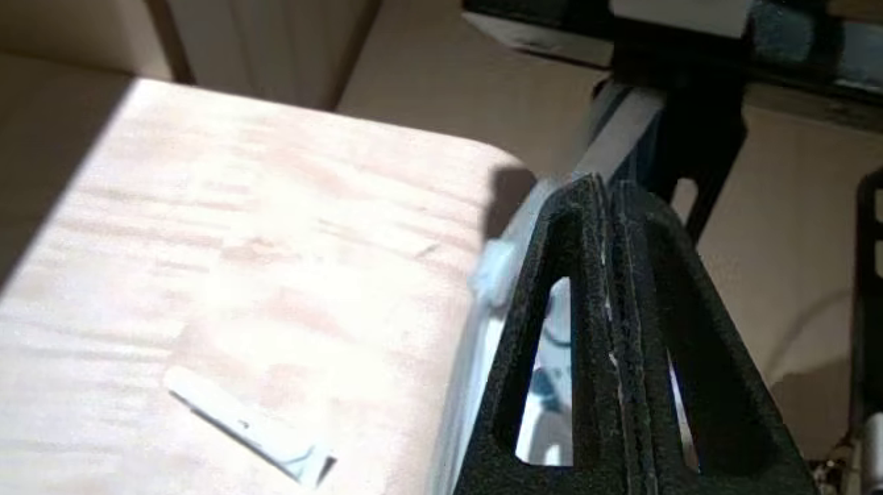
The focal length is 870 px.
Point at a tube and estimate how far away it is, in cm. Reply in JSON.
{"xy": [247, 424], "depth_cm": 32.8}
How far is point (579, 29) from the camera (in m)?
0.202
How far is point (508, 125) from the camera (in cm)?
141.8
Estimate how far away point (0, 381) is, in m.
0.343
